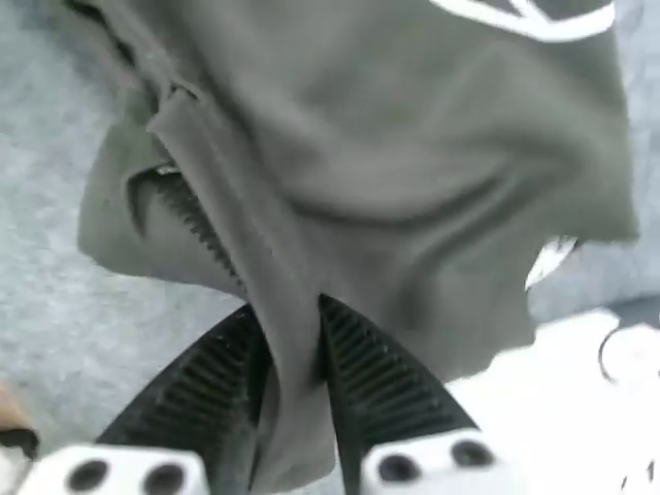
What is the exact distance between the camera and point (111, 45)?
0.134 meters

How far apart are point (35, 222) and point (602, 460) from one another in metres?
0.246

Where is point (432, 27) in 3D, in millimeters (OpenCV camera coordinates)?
(30, -60, 131)

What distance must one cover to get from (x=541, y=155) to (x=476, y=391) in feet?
0.310

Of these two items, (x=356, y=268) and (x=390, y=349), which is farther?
(x=356, y=268)

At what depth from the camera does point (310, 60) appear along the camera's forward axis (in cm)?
13.3

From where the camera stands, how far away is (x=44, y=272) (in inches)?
6.90

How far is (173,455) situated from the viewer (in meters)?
0.074

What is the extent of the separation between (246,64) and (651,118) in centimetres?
13.5

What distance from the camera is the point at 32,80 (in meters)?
0.146

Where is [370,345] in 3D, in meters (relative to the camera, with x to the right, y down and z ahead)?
(0.011, 0.024, 0.110)

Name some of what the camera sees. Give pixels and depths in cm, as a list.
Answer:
- white shirt (578, 403): 18.9 cm
- dark shirt (413, 155): 14.5 cm
- table (52, 259): 17.3 cm

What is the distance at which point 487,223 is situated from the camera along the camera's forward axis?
0.501 ft

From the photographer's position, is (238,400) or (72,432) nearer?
(238,400)

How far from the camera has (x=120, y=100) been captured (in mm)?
142

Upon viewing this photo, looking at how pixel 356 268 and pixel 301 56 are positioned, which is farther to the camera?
pixel 356 268

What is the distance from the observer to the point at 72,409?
8.12 inches

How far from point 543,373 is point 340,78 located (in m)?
0.137
